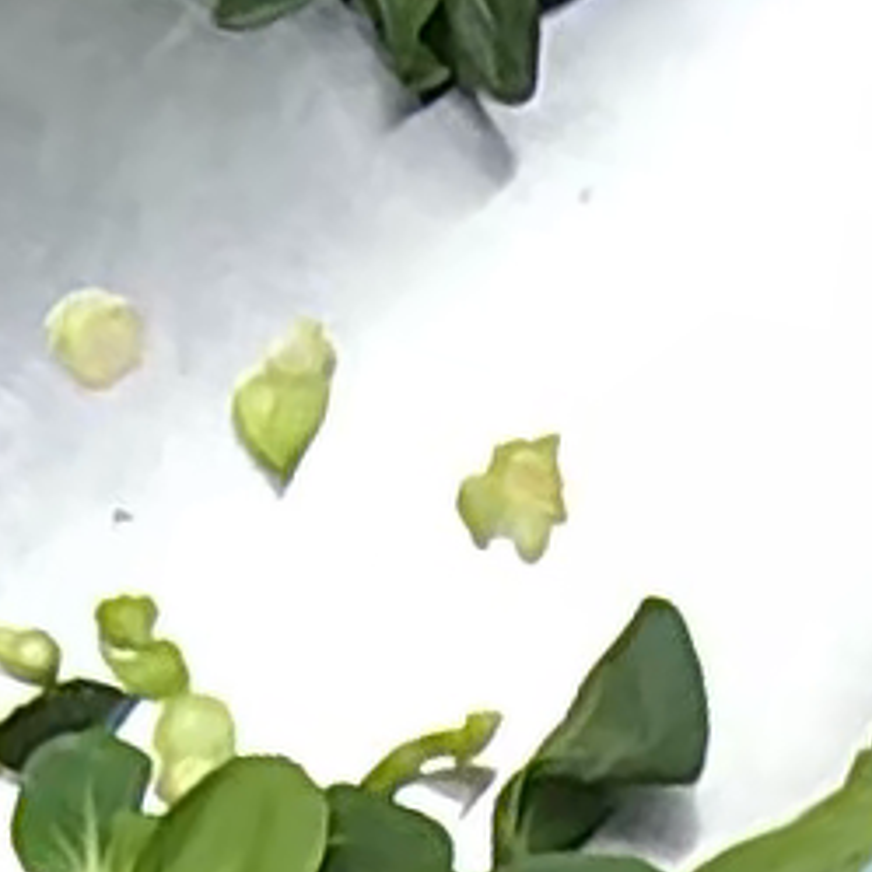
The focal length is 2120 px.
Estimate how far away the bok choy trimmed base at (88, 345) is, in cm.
48.9
